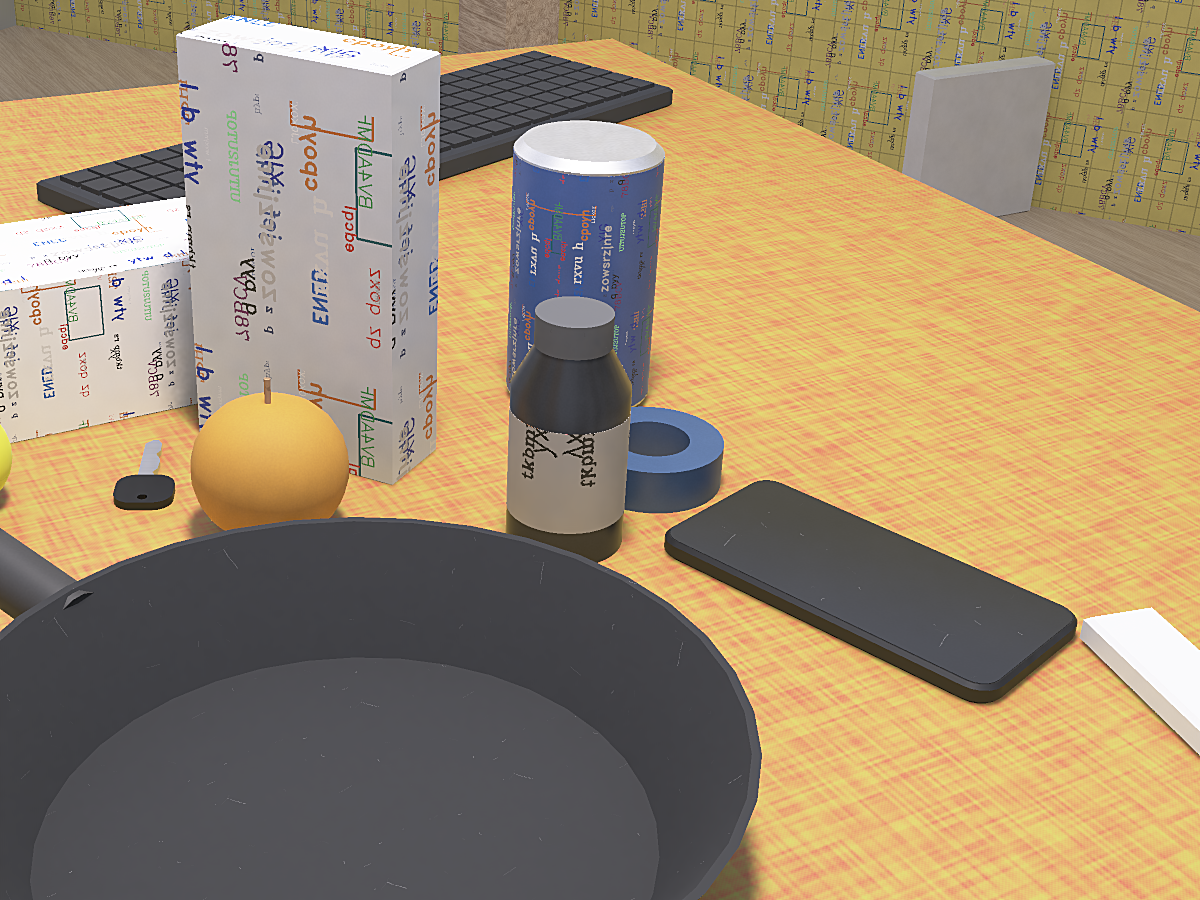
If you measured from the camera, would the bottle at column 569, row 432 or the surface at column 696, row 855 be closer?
The surface at column 696, row 855
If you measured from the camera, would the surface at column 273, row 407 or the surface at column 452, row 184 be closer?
The surface at column 273, row 407
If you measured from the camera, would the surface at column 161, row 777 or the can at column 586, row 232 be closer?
The surface at column 161, row 777
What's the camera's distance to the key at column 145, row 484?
71.1cm
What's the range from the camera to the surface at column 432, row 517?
70.7cm
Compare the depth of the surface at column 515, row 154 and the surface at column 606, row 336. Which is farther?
The surface at column 515, row 154
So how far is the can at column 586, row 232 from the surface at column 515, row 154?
4.7cm
